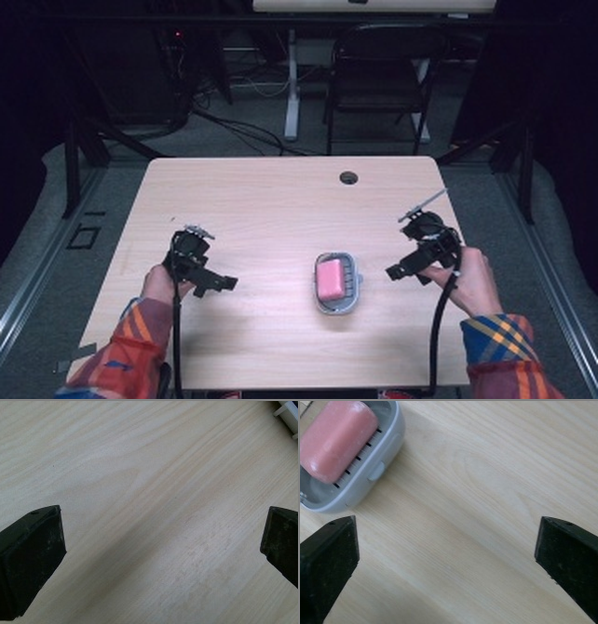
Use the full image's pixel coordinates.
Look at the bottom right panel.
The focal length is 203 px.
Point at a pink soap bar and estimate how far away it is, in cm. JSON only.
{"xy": [336, 440], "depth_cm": 17.5}
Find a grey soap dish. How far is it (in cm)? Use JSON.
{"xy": [385, 445], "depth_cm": 18.9}
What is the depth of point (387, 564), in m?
0.229
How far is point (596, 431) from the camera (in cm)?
22.3
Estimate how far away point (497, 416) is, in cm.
22.9
